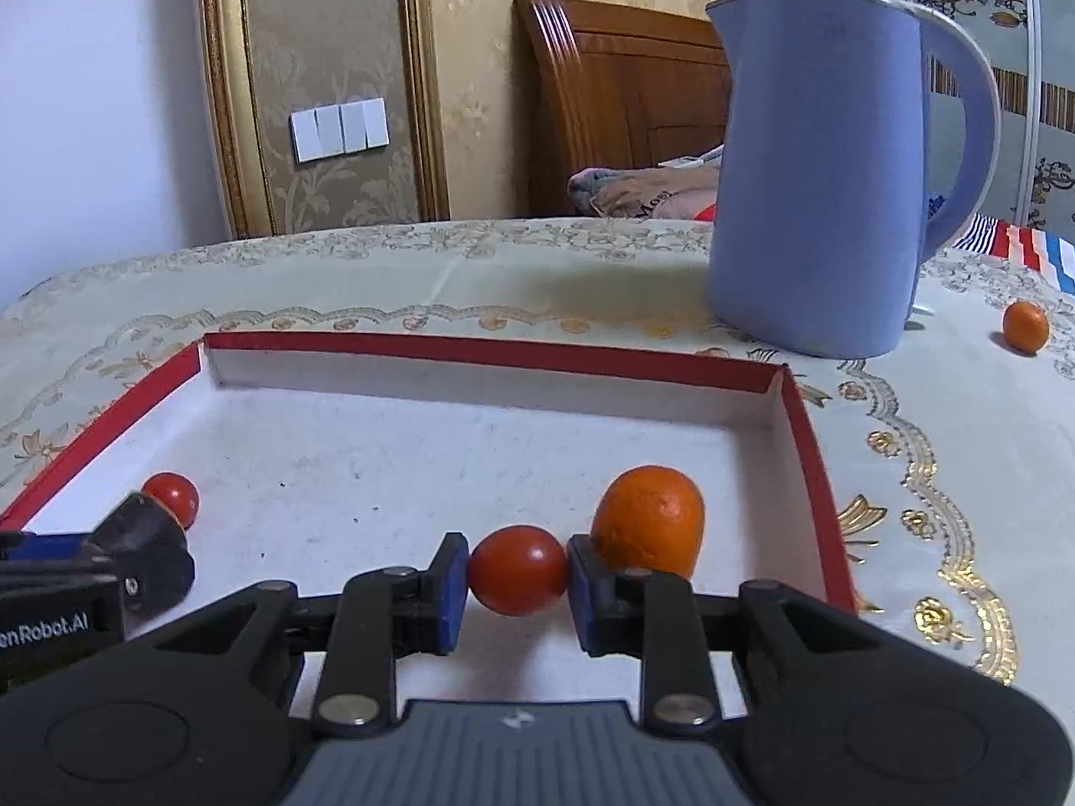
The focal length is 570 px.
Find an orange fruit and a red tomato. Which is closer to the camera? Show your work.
Orange fruit: at (652, 520), depth: about 15.8 cm
Red tomato: at (518, 569), depth: about 12.8 cm
Depths: 12.8 < 15.8
Answer: red tomato
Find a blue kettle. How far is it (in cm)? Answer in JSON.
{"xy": [832, 175], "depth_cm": 27.5}
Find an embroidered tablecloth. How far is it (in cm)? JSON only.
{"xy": [993, 474], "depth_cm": 21.2}
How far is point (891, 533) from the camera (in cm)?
19.3
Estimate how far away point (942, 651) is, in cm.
14.4
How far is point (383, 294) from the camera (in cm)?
42.7
